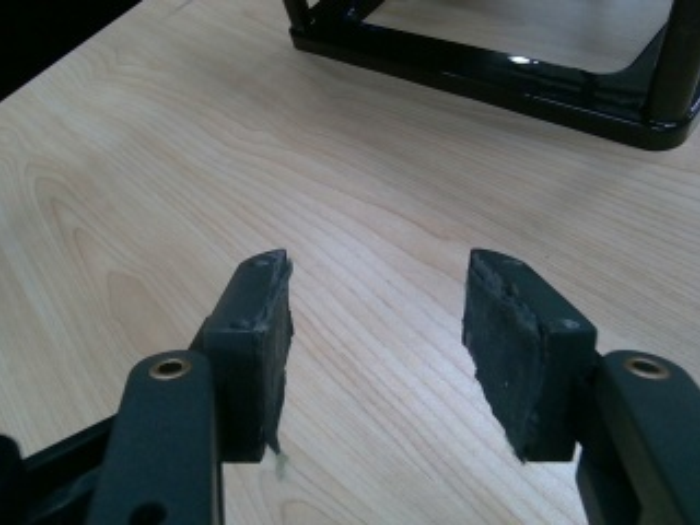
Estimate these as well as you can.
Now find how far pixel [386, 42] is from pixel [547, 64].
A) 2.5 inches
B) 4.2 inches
B
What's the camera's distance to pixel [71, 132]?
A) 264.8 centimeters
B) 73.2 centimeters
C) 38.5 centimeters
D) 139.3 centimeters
C
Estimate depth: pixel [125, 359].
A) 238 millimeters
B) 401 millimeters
A
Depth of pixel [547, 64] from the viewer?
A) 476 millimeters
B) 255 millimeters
B
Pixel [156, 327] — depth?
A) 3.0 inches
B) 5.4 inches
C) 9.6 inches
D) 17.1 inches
C
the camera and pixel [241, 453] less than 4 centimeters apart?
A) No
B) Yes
A
